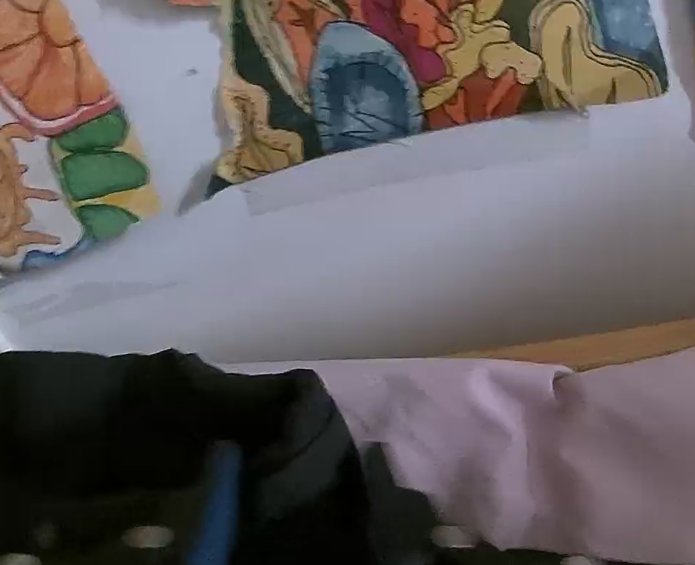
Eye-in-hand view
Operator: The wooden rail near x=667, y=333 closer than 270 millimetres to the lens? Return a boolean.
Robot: true
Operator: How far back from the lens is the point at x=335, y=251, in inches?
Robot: 8.9 inches
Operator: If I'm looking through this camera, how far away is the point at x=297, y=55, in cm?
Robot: 17.2 centimetres
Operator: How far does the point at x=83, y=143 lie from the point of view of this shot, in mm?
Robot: 200 millimetres
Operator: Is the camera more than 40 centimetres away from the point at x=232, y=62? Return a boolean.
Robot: false
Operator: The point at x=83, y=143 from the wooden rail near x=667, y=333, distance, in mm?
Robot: 309 millimetres
